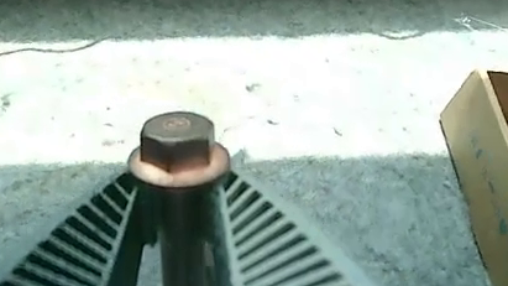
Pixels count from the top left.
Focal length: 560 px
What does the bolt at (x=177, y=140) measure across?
15mm

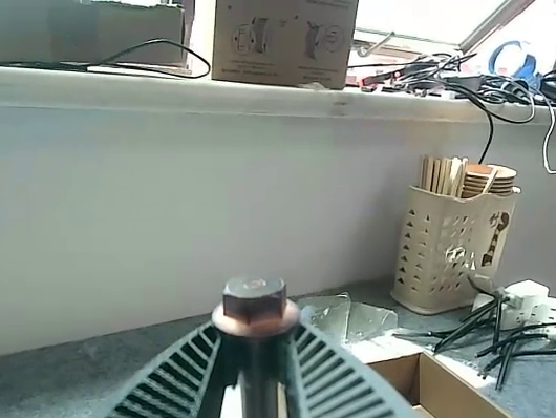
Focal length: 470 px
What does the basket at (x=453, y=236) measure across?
144mm

